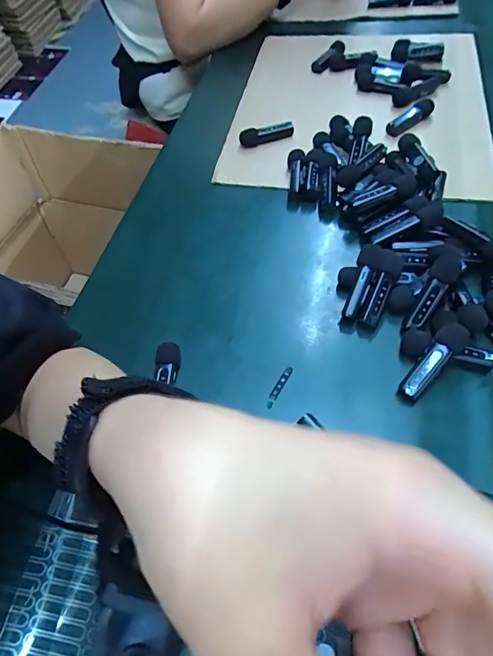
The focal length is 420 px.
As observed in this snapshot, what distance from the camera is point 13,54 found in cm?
222.8

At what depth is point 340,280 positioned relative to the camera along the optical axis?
0.38 m

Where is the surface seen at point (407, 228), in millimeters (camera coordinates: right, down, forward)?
(146, -92, 394)

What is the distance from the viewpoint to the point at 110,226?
84.8cm

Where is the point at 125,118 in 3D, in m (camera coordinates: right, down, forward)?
(-0.583, -1.007, 1.982)

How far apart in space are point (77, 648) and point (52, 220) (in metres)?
0.83

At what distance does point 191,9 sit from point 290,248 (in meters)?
0.46

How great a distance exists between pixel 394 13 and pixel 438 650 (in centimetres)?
83.7

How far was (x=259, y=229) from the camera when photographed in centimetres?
43.7

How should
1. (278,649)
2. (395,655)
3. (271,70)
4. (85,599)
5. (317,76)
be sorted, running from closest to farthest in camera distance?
1. (278,649)
2. (395,655)
3. (85,599)
4. (317,76)
5. (271,70)

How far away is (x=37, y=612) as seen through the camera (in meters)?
0.26

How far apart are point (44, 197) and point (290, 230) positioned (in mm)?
631

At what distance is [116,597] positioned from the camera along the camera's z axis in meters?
0.13

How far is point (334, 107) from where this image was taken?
614 mm

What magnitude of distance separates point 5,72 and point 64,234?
1987 mm

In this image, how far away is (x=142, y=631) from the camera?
13.1 centimetres

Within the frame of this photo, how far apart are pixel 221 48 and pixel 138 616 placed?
742mm

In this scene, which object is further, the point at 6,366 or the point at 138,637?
the point at 6,366

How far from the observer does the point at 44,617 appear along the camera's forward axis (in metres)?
0.26

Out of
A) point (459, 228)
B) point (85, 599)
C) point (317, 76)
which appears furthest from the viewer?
point (317, 76)

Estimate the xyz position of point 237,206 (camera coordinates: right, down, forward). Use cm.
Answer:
(-1.1, -13.3, 45.7)

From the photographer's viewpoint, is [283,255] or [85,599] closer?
[85,599]

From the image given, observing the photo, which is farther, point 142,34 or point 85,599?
point 142,34
